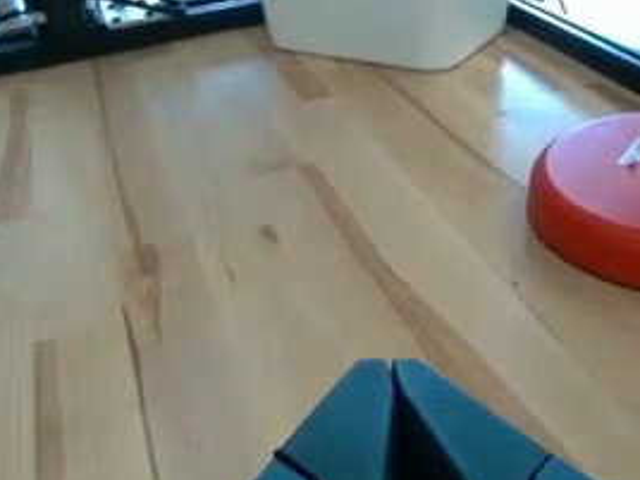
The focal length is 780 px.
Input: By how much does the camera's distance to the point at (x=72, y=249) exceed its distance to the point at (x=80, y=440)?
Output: 12.5 centimeters.
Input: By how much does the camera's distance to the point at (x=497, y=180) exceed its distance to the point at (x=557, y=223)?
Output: 7.2 centimeters.
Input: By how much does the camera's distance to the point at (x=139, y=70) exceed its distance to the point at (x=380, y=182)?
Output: 21.5 centimeters.
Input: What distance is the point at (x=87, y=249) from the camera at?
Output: 43.4 centimeters.
